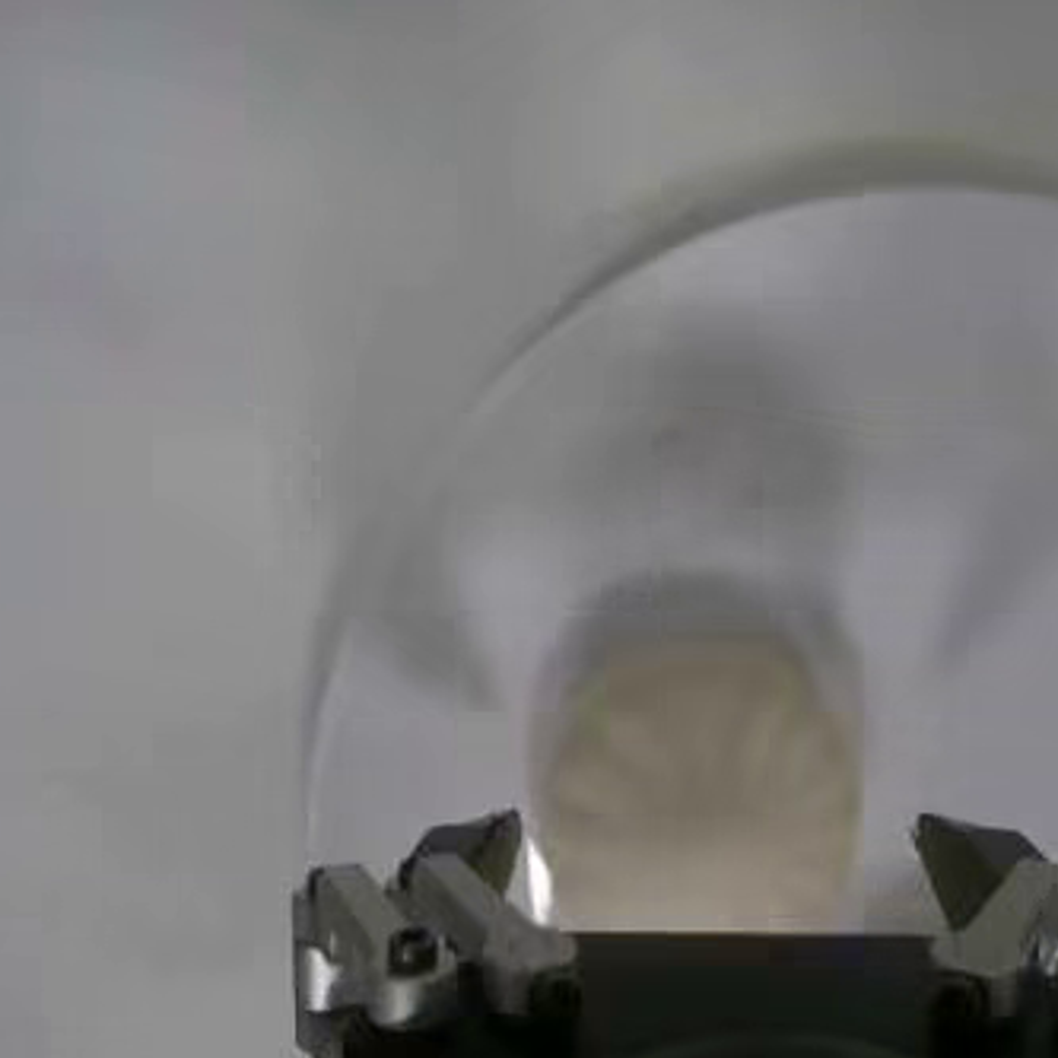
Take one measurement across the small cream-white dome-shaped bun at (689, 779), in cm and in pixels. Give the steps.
True span ≈ 8.3 cm
Endpoints: (544, 779), (859, 779)
Span in pixels = 859 − 544 = 315 px
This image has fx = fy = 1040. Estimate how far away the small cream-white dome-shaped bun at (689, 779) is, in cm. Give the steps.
Distance from the camera = focal length × true span ÷ span in pixels = 1040 × 8.3 ÷ 315 = 27.4 cm
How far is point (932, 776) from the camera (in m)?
0.28
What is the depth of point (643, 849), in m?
0.28
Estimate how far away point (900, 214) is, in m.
0.25
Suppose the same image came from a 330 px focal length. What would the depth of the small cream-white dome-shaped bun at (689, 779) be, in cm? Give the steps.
Distance from the camera = focal length × true span ÷ span in pixels = 330 × 8.3 ÷ 315 = 8.7 cm
